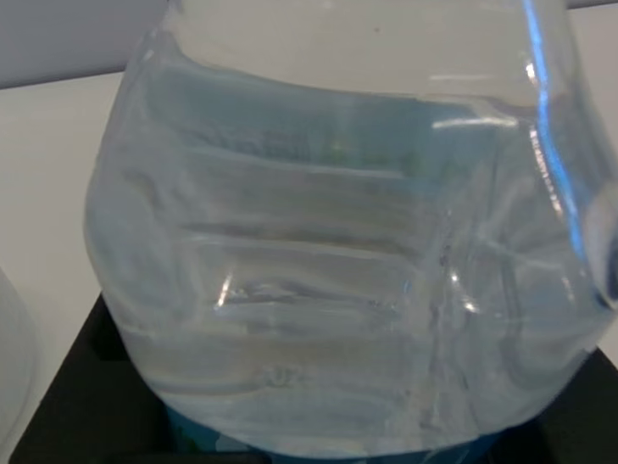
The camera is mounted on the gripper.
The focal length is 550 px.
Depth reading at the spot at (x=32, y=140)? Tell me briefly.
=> About 0.316 m from the camera.
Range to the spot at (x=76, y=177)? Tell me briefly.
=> 0.297 m.
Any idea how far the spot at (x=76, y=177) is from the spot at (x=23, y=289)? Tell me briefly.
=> approx 0.073 m
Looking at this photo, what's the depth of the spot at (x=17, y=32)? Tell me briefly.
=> Around 0.318 m.
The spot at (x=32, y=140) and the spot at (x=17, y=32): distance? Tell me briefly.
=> 0.068 m or so.
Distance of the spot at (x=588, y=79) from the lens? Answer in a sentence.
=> The spot at (x=588, y=79) sits about 0.347 m away.
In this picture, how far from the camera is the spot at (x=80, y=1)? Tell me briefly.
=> Close to 0.310 m.
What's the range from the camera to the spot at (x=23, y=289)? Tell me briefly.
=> Somewhere near 0.253 m.
